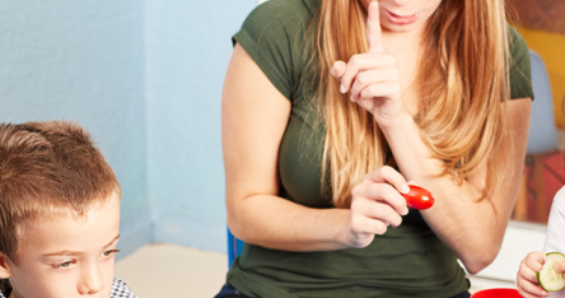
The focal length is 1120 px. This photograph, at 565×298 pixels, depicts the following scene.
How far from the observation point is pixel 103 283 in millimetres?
1413

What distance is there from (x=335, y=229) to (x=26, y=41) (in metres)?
1.79

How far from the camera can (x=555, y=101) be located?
11.7ft

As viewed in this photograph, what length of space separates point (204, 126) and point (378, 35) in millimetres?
2078

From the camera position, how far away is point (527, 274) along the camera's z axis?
146 centimetres

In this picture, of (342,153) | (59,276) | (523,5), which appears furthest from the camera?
(523,5)

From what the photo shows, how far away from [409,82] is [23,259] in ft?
2.58

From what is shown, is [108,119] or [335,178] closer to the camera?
[335,178]

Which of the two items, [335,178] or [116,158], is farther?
[116,158]

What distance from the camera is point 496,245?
6.31 ft

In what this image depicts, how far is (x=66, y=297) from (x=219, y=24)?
244 cm

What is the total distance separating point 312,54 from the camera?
1.89 metres

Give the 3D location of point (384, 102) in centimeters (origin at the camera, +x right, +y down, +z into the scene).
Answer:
(16, -7, 176)

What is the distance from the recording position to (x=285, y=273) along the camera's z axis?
191cm

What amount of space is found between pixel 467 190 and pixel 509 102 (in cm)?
17

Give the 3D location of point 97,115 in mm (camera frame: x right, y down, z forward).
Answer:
(-600, -109, 3659)

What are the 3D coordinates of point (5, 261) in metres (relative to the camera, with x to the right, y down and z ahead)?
(-0.35, 0.14, 1.42)

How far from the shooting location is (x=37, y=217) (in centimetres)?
138

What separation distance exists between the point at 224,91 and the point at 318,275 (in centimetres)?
36

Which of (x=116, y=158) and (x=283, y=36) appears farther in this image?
(x=116, y=158)

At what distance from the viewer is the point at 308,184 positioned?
74.8 inches

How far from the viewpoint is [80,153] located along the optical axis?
4.76 ft

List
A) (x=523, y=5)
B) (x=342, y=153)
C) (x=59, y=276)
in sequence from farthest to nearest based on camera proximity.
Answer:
(x=523, y=5), (x=342, y=153), (x=59, y=276)
